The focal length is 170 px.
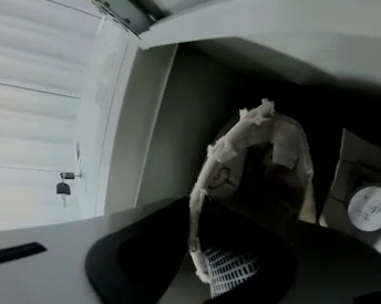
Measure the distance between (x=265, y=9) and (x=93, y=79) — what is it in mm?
294

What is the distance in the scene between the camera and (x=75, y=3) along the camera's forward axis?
857mm

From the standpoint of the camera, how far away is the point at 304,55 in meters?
0.076

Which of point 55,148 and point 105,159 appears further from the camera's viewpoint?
point 55,148

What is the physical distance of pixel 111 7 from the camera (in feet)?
0.198

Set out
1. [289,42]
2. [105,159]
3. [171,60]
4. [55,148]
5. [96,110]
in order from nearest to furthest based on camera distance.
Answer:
[289,42], [171,60], [105,159], [96,110], [55,148]

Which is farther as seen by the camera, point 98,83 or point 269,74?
point 98,83

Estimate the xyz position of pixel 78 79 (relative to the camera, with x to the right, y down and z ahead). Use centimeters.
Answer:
(-96.8, -57.6, 118.4)

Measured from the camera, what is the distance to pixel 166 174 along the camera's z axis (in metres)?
0.150

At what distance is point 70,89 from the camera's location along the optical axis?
3.883 feet

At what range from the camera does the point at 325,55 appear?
6.4cm

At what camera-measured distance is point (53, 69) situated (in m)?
1.030

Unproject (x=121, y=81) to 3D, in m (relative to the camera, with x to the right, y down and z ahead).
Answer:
(-0.051, -0.049, 0.108)

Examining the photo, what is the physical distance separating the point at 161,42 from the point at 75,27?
62.57 inches

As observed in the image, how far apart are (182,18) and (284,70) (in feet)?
0.362

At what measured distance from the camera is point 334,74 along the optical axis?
3.10 inches

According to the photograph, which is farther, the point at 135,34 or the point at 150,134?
the point at 150,134

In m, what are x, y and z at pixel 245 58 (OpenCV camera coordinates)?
(0.047, -0.078, 0.123)

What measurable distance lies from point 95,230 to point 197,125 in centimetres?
11.6

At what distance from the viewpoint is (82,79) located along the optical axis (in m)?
1.209

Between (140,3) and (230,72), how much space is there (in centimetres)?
11.8

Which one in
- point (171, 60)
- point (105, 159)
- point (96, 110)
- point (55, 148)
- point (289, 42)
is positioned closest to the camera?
point (289, 42)

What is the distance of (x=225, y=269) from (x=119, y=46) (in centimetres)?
18.7
